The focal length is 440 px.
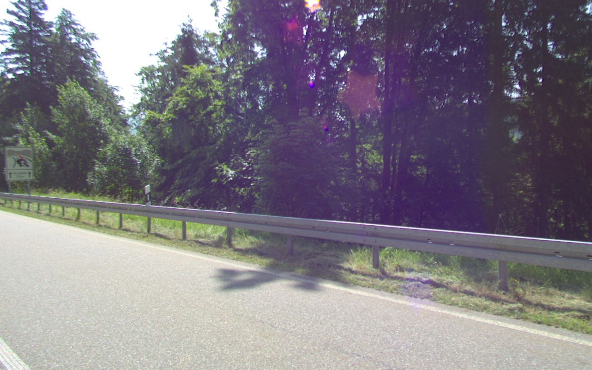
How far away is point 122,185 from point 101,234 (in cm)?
2343

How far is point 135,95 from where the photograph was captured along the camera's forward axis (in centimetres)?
7286

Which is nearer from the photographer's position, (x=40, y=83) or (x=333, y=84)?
(x=333, y=84)

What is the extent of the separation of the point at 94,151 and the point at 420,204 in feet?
113

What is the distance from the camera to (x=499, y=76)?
1947 cm

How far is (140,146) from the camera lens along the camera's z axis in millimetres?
37839

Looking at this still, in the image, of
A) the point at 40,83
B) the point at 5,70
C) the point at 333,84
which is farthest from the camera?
the point at 5,70

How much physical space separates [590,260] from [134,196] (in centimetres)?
3636

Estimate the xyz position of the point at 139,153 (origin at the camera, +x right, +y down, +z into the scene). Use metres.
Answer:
(-12.61, -2.55, 36.98)

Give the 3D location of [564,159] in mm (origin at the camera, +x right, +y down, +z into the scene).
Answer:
(13501, -1243, 20775)

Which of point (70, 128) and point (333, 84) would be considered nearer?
point (333, 84)

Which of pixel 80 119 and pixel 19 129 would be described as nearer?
pixel 80 119

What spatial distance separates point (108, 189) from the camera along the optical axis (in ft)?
118

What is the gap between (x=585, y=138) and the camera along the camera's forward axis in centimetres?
1889

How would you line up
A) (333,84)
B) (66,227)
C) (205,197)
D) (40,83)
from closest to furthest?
(66,227), (205,197), (333,84), (40,83)

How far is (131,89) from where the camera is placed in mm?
75315

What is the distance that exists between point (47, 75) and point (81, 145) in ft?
71.0

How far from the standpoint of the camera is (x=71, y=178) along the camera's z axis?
44.0 metres

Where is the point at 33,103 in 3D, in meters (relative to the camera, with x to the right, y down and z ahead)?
(-33.73, -10.35, 59.70)

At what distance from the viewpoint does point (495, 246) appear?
2164 centimetres

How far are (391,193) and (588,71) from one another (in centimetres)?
1091

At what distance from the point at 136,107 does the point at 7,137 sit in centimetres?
1585

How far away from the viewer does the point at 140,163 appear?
37.2 meters
